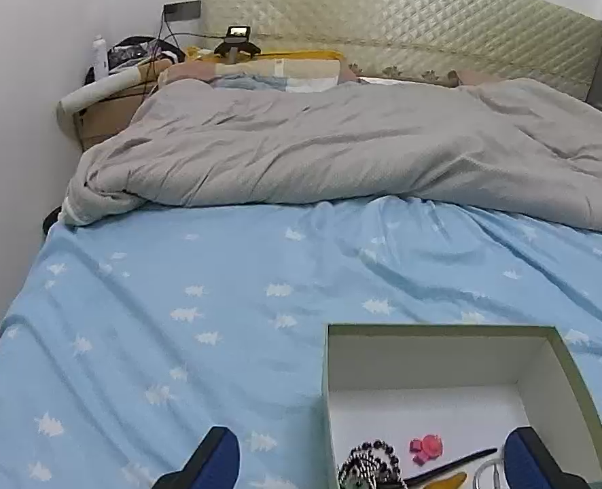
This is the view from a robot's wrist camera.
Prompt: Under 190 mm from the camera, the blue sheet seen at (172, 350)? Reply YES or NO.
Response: NO

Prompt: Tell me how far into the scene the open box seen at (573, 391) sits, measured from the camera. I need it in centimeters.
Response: approx. 32 cm

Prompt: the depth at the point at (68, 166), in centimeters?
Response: approx. 139 cm

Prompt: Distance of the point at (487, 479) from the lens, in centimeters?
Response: approx. 33 cm

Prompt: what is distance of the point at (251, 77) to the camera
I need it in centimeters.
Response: approx. 131 cm

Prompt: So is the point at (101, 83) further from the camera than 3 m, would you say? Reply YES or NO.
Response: NO

